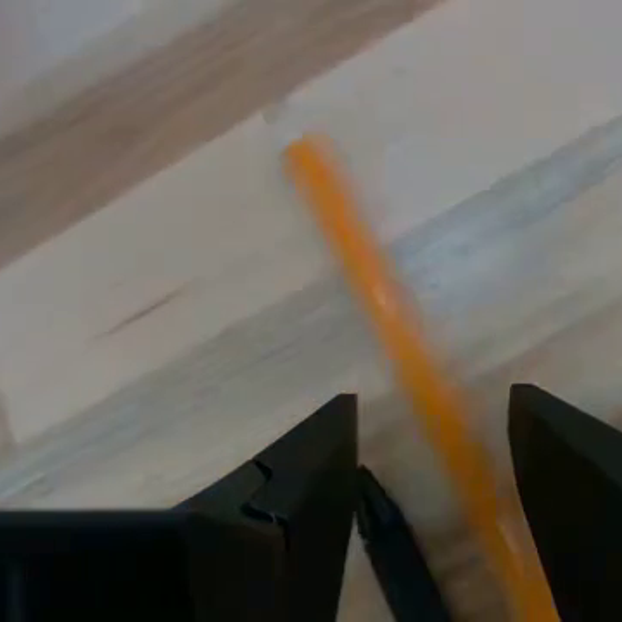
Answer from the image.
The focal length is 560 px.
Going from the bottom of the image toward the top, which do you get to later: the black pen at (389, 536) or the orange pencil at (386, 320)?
the orange pencil
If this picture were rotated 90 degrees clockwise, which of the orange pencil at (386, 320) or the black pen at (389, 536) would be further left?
the black pen
